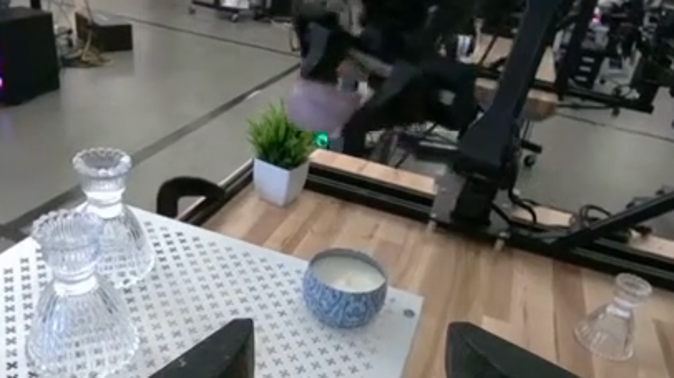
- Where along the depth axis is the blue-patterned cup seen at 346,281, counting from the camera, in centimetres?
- 39.0 cm
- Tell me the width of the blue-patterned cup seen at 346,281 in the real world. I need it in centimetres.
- 5.9 cm
